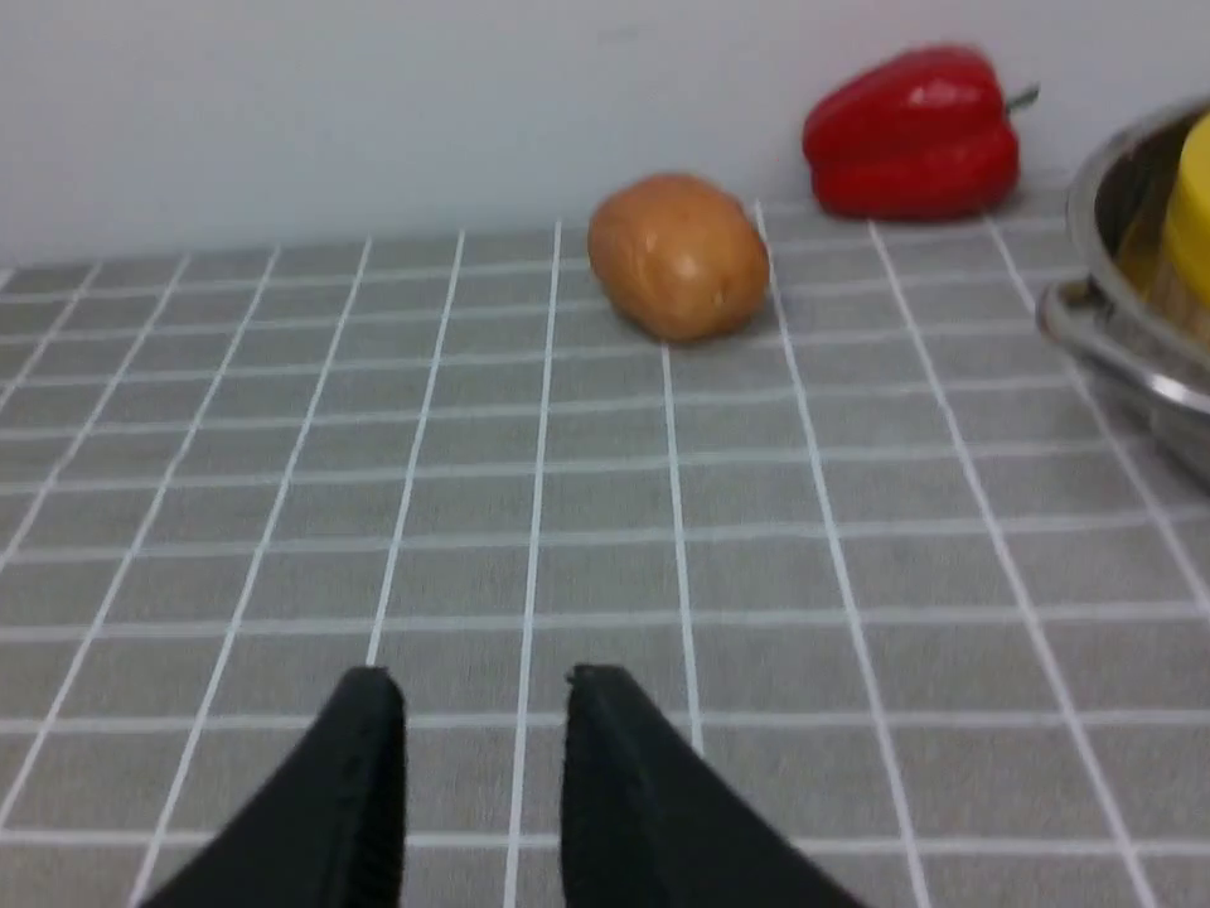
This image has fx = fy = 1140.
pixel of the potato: (678, 257)
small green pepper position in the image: Not visible.
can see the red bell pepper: Yes.
